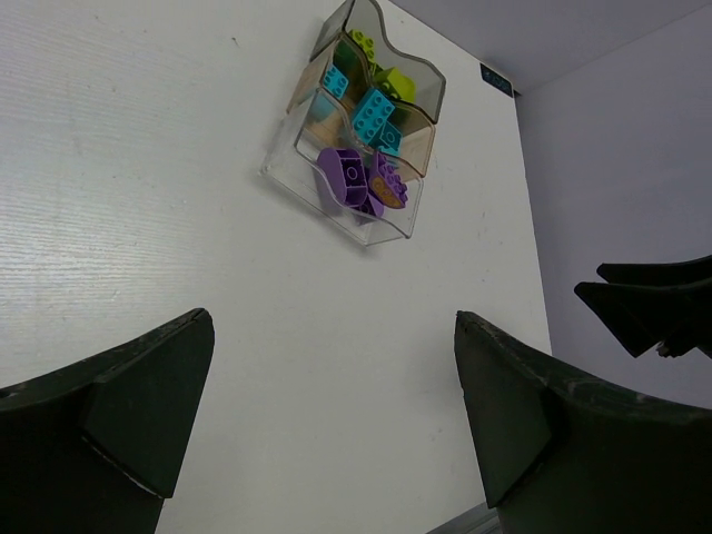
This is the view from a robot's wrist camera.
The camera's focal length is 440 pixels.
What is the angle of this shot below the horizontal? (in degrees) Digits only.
47
